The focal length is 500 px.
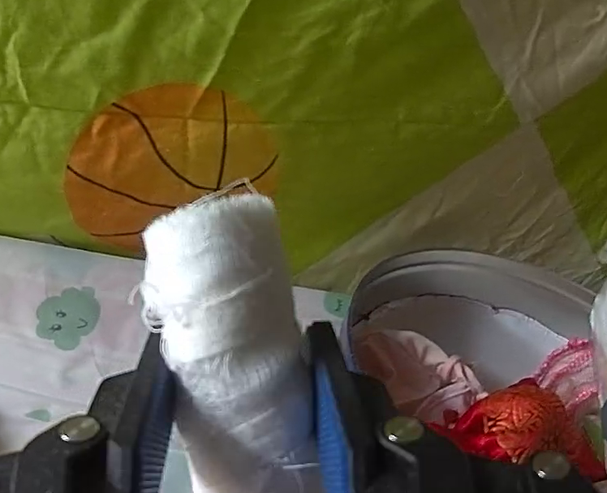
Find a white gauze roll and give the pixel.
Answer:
(232,362)

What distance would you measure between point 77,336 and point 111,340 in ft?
0.075

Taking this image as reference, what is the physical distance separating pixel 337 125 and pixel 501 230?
0.627ft

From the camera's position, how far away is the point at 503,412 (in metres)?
0.225

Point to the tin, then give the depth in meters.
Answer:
(467,273), 0.393 meters

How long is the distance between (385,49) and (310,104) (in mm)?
60

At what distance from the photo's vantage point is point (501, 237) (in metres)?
0.417

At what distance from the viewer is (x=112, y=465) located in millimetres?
72

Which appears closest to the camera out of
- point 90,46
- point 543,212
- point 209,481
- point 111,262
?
point 209,481

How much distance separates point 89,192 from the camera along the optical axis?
322mm

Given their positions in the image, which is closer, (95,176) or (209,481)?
(209,481)

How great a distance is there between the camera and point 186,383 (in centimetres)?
9.9

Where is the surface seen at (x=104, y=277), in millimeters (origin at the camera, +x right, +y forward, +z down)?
(-149, 352, 25)

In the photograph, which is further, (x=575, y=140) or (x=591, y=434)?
(x=575, y=140)

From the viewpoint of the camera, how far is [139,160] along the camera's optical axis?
309 millimetres

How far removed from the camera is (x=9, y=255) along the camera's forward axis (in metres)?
0.340

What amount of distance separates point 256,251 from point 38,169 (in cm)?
27.2

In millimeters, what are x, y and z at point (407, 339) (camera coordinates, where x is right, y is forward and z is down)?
(65, 299, 57)

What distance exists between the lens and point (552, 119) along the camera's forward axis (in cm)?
34.6
